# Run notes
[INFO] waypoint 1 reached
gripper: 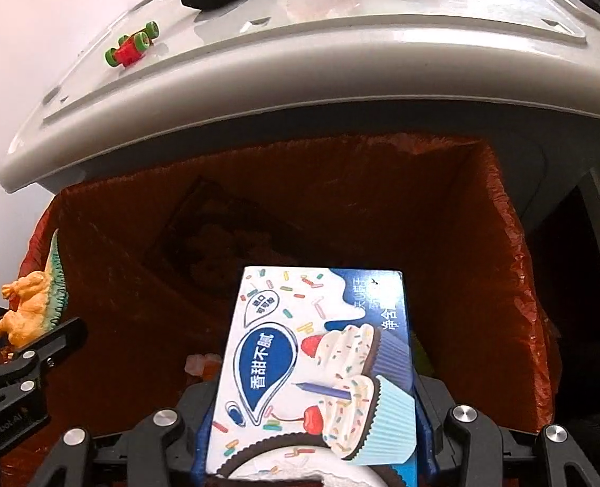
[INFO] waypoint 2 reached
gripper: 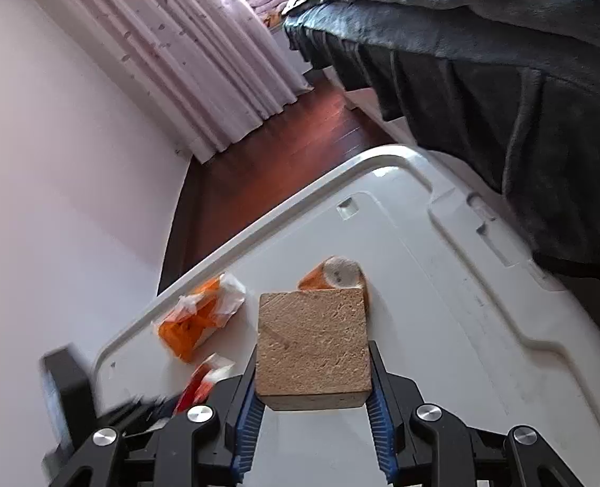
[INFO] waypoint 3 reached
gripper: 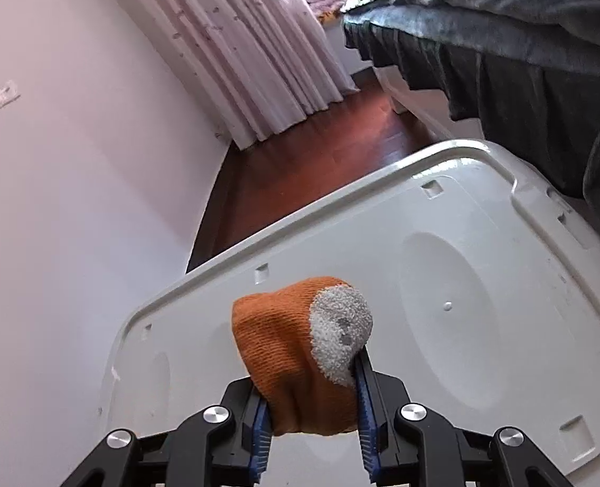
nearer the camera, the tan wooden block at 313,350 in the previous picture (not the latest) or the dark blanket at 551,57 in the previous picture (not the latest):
the tan wooden block
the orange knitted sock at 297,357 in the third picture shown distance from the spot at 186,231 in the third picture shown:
1238 millimeters
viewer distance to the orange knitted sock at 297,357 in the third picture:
89 millimeters
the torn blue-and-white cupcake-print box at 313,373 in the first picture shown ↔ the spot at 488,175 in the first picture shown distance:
139 millimeters
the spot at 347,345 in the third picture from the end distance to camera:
86 millimeters
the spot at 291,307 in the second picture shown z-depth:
98 millimeters
